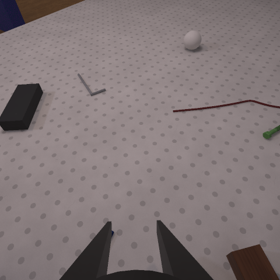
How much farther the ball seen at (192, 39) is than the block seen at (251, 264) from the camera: 252 millimeters.
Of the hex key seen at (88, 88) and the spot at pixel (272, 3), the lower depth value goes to the hex key seen at (88, 88).
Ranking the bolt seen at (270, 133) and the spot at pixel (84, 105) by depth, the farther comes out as the spot at pixel (84, 105).
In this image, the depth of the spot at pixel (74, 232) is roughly 222 millimeters.
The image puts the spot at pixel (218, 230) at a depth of 218 millimeters.
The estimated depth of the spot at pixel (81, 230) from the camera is 222 millimeters.
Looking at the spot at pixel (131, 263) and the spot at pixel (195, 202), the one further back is the spot at pixel (195, 202).
